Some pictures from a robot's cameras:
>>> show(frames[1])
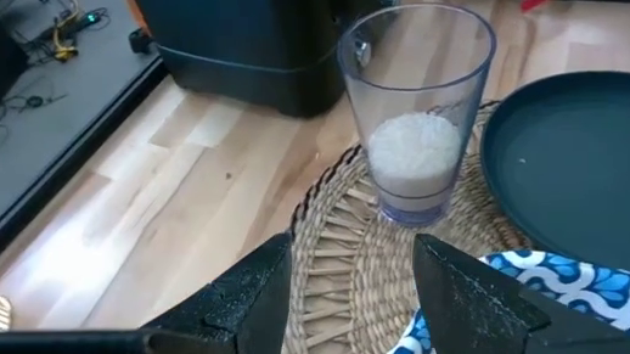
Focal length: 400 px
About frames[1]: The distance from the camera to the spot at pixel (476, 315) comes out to 7.1 cm.
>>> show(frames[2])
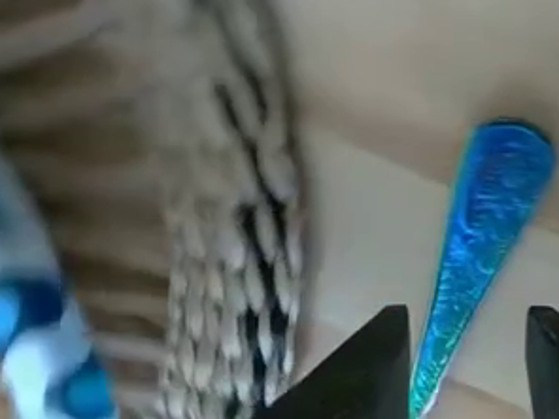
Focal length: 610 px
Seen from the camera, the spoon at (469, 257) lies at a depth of 11.7 cm.
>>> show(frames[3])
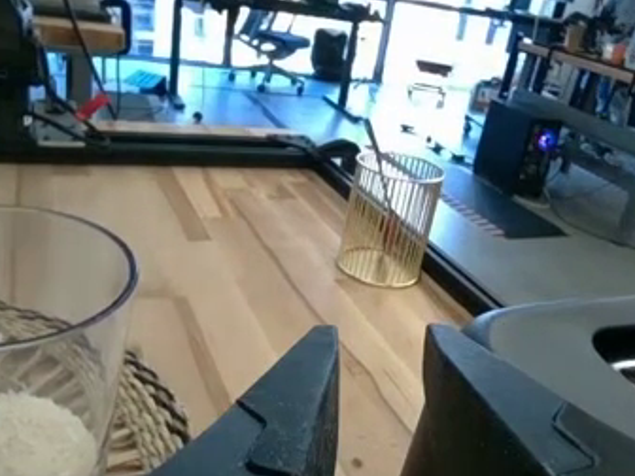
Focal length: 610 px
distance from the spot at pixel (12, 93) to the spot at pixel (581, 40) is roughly 346.1 cm
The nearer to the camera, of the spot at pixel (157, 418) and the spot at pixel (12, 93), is the spot at pixel (157, 418).
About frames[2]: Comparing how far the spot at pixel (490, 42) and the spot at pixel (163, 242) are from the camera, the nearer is the spot at pixel (490, 42).
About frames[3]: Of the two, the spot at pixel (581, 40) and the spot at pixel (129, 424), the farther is the spot at pixel (581, 40).
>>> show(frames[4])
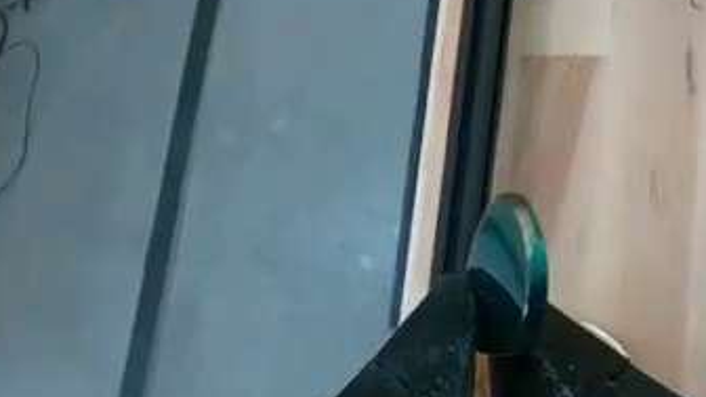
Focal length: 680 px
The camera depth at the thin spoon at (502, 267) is 9.3 cm.
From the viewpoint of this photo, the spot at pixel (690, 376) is 27.7 cm away.
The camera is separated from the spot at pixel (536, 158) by 32.7 cm.
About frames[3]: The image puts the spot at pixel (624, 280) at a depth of 265.8 cm.
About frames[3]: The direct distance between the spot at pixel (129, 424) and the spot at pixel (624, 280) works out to 274.3 cm.
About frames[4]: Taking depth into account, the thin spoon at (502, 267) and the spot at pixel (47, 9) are 203.5 cm apart.
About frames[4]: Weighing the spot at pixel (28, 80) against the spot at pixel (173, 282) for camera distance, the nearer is the spot at pixel (173, 282).
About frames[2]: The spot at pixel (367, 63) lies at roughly 11.1 cm from the camera.
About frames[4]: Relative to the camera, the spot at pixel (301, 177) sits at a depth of 137.4 cm.
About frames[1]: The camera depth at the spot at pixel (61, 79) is 198.8 cm.
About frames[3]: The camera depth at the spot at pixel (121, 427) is 33.0 cm.
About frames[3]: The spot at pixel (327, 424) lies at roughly 7.7 cm from the camera.
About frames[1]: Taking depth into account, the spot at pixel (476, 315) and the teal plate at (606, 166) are 30.7 cm apart.
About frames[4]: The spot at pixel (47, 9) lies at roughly 187.9 cm from the camera.
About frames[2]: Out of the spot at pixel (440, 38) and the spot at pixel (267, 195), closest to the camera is the spot at pixel (440, 38).
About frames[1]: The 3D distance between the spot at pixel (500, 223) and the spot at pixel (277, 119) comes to 23.8 cm.
